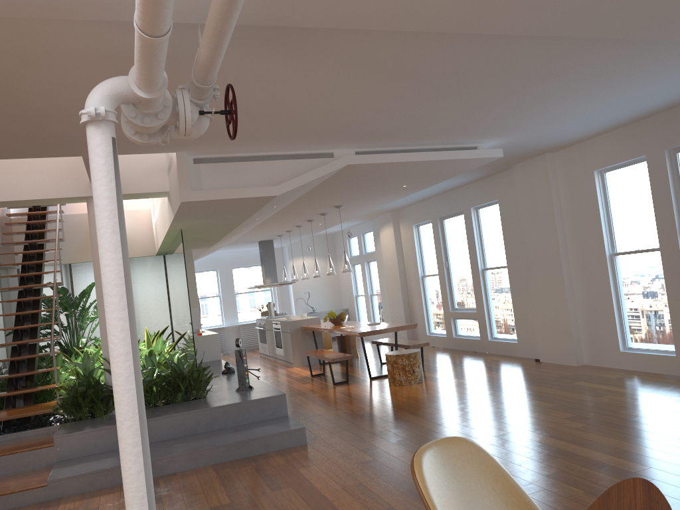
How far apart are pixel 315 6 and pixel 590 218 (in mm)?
5441

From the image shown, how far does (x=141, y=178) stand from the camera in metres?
6.15

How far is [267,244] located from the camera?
12.8 metres

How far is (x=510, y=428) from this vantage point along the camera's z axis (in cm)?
495

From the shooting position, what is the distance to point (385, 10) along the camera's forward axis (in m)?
2.77

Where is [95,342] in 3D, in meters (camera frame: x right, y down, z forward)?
(-3.74, 1.35, 9.02)

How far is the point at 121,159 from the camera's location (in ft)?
20.0

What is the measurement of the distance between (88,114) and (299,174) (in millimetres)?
3545

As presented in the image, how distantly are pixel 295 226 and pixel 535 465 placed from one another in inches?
288

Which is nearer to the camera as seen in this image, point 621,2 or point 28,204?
point 621,2

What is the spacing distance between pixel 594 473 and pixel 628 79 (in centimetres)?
300

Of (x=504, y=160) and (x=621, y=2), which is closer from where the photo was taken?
(x=621, y=2)

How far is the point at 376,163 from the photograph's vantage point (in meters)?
5.84

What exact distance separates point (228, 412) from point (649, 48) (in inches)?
181

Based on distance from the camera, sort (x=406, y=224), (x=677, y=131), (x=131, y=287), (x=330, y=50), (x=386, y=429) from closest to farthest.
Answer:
(x=131, y=287), (x=330, y=50), (x=386, y=429), (x=677, y=131), (x=406, y=224)

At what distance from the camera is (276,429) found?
529 centimetres

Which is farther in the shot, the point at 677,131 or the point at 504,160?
the point at 504,160

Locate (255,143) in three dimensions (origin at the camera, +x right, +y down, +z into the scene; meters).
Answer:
(-0.74, -0.99, 5.20)

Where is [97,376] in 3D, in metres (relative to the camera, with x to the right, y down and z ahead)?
(-2.56, 1.29, 6.23)

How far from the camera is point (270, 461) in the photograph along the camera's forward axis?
4846 millimetres

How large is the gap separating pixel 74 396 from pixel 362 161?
3.62m

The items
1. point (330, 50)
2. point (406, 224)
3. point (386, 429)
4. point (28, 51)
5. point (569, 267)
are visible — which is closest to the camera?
point (28, 51)

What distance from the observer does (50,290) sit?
31.9 feet
